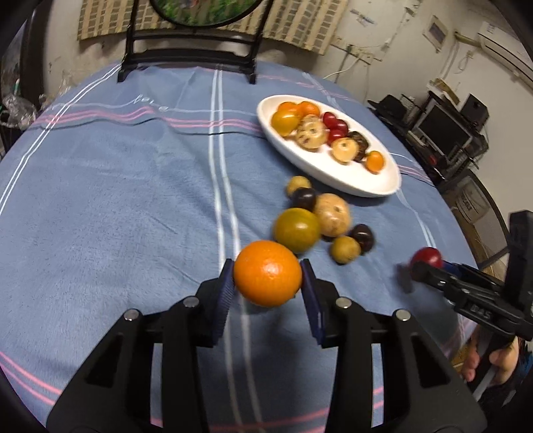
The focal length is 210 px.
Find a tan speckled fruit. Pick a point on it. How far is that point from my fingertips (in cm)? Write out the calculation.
Where the fingertips would meet: at (265, 265), depth ~ 13.1 cm
Tan speckled fruit: at (332, 211), depth ~ 18.8 cm
Forward = object depth - fingertip depth = 18.8 - 13.1 = 5.7 cm
Right of the fingertips ~ 6.3 cm
Down from the fingertips ~ -3.5 cm
Distance = sqrt(forward**2 + right**2 + down**2) = sqrt(5.7**2 + 6.3**2 + (-3.5)**2) = 9.2 cm
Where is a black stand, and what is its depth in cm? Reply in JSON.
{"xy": [245, 65], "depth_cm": 45.6}
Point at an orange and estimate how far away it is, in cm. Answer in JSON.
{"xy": [267, 272], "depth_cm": 9.9}
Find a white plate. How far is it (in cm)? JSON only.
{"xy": [387, 181], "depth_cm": 29.0}
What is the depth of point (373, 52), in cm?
92.0
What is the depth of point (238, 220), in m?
0.180
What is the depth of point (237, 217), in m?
0.180
